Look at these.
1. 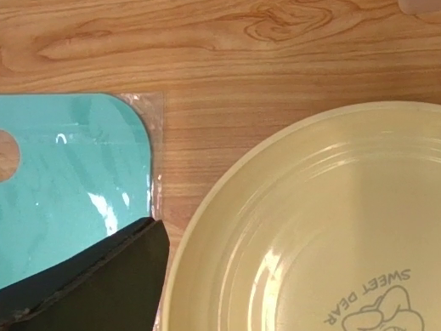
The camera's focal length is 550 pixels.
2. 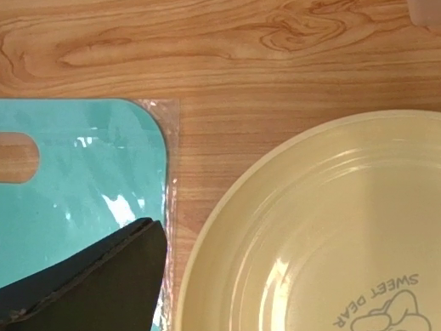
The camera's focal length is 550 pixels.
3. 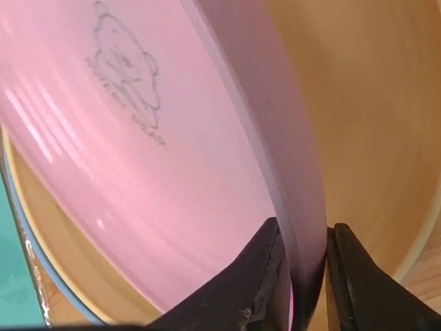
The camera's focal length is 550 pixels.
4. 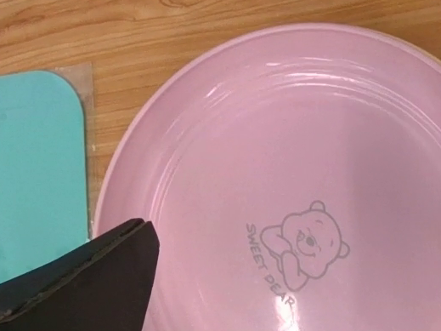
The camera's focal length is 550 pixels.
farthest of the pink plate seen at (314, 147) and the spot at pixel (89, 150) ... The spot at pixel (89, 150).
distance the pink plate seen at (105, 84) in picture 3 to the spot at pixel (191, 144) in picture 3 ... 0.040 metres.
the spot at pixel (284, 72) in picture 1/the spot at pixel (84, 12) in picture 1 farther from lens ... The spot at pixel (84, 12) in picture 1.
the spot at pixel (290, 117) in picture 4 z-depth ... 0.283 metres.
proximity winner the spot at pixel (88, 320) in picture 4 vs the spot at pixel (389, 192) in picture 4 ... The spot at pixel (88, 320) in picture 4.
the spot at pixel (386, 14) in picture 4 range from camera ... 0.284 metres.
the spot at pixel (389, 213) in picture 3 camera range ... 0.205 metres.
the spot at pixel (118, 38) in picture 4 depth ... 0.340 metres.
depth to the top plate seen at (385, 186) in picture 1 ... 0.248 metres.
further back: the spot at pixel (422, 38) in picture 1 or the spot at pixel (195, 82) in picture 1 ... The spot at pixel (195, 82) in picture 1.
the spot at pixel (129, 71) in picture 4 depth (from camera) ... 0.336 metres.
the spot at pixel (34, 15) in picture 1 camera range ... 0.335 metres.
